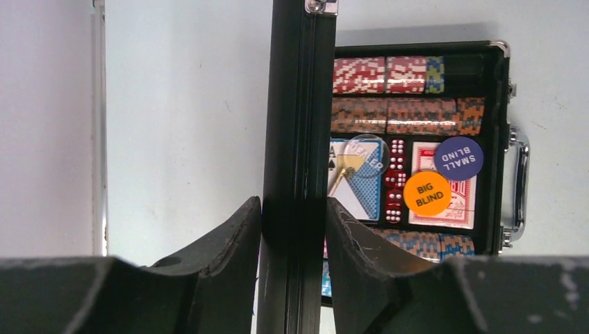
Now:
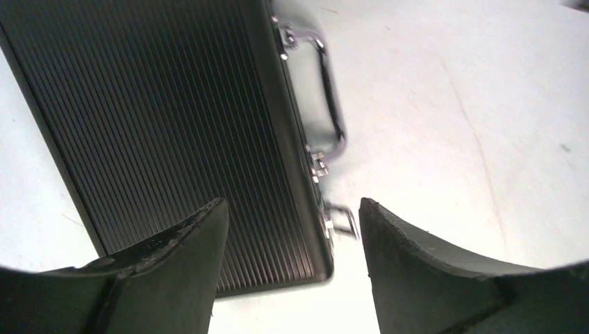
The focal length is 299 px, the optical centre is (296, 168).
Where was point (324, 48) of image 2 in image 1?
[526, 152]
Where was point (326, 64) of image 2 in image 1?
[526, 164]
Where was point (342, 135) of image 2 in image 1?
[521, 222]
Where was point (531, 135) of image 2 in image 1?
out of view
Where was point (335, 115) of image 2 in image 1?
[520, 204]
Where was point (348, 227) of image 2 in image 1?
hidden
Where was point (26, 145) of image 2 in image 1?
[244, 149]
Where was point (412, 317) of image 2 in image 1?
on the gripper
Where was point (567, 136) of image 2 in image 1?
out of view
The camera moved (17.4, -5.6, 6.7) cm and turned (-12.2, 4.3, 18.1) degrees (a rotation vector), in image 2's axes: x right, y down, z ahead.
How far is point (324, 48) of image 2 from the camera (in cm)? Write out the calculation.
In image 1: (526, 152)
Lens distortion: small
Corrected for the turn = (526, 152) rotated by (12.2, -4.3, -18.1) degrees = (479, 21)
Parallax in x = 479 - 324 = 155 px
Pixels from centre = 479 - 296 = 183 px
Depth = (focal length · move right - pixels from centre · move ahead) / parallax = (299 · 17.4 - 183 · 6.7) / 155 = (5202.6 - 1226.1) / 155 = 3976.5 / 155 = 25.7 cm
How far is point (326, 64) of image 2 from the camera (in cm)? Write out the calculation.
In image 1: (526, 164)
Lens distortion: small
Corrected for the turn = (526, 164) rotated by (12.2, -4.3, -18.1) degrees = (481, 33)
Parallax in x = 481 - 326 = 155 px
Pixels from centre = 481 - 296 = 185 px
Depth = (focal length · move right - pixels from centre · move ahead) / parallax = (299 · 17.4 - 185 · 6.7) / 155 = (5202.6 - 1239.5) / 155 = 3963.1 / 155 = 25.6 cm
